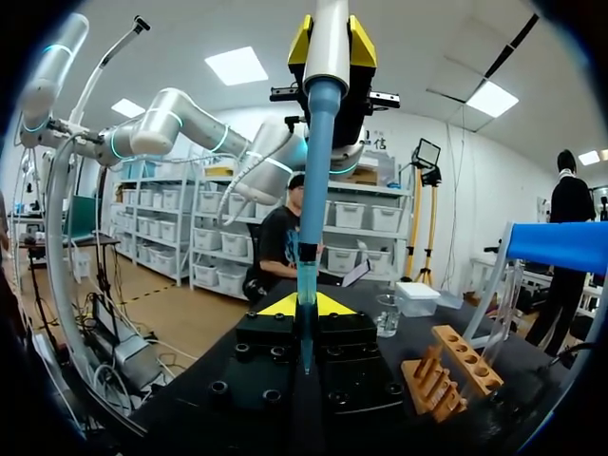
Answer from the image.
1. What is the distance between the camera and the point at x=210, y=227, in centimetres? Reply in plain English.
Relative to the camera, the point at x=210, y=227 sits at a depth of 254 cm.
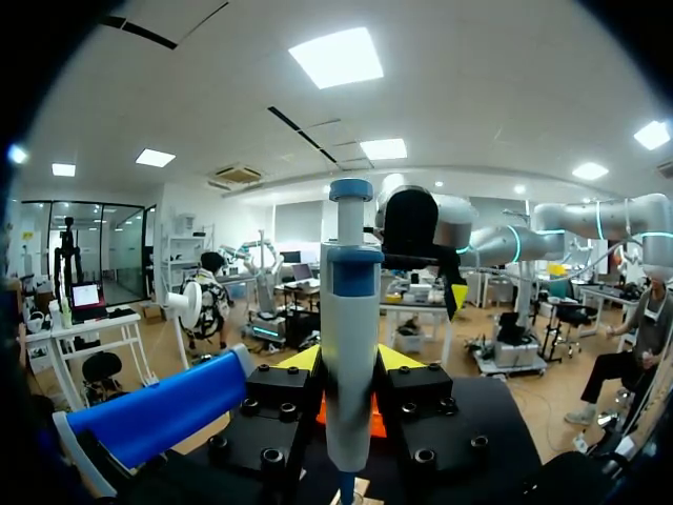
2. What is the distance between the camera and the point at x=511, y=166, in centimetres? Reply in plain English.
Relative to the camera, the point at x=511, y=166 sits at a depth of 272 cm.
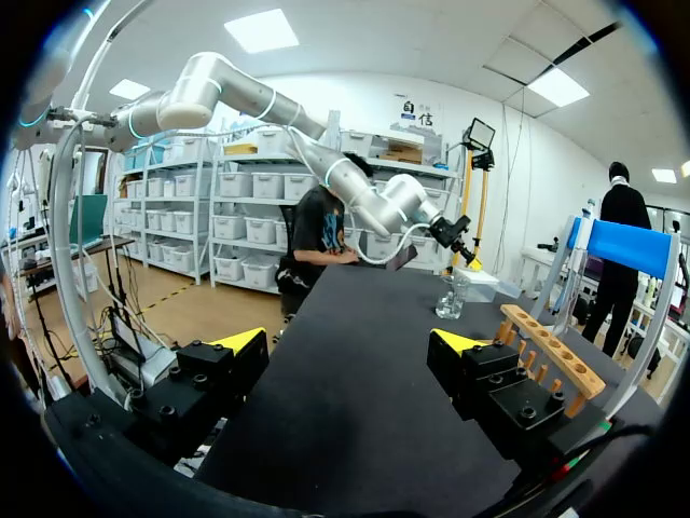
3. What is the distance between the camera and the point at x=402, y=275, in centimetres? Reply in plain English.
Relative to the camera, the point at x=402, y=275 sits at a depth of 75 cm.
